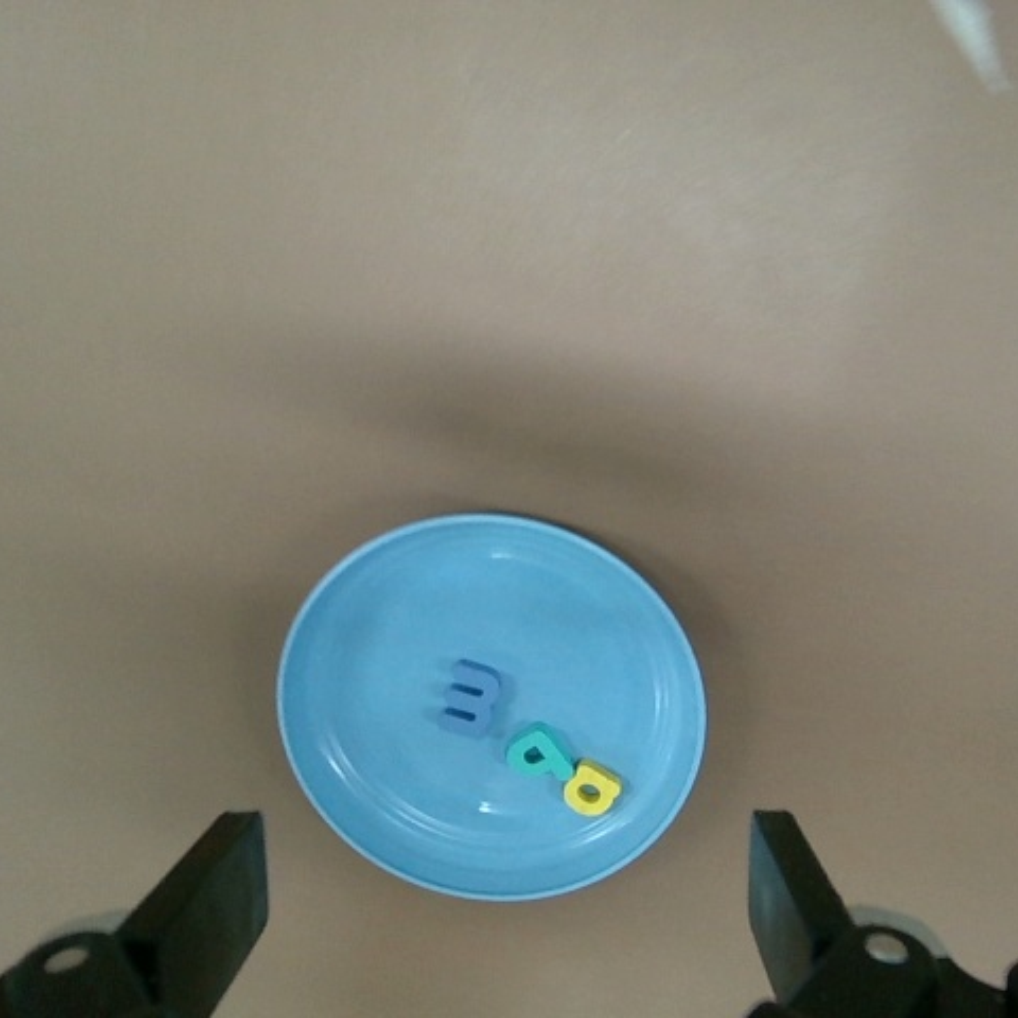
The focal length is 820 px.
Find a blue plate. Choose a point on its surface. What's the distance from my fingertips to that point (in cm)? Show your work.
Where the fingertips would meet: pixel (510, 829), depth ≈ 16.4 cm
Blue plate: pixel (516, 594), depth ≈ 37.9 cm
Ahead = object depth − fingertip depth = 37.9 − 16.4 = 21.5 cm
Right of the fingertips ≈ -1.1 cm
Down from the fingertips ≈ -2.7 cm
Distance = √(ahead² + right² + down²) = √(21.5² + (-1.1)² + (-2.7)²) = 21.7 cm
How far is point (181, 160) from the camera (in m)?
0.341
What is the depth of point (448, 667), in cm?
39.2
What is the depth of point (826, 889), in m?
0.120
